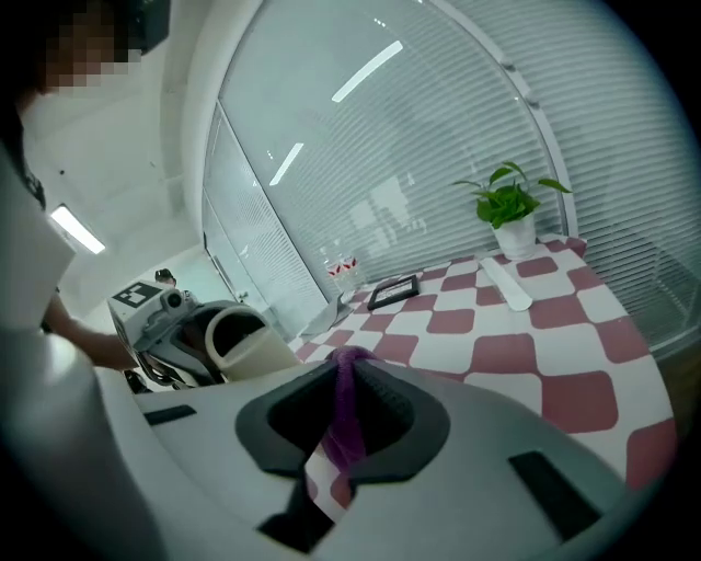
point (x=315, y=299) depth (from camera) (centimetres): 108.5
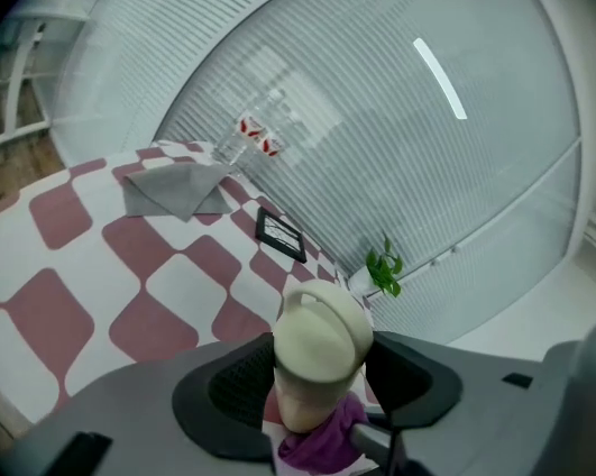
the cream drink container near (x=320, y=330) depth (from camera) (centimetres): 8.1
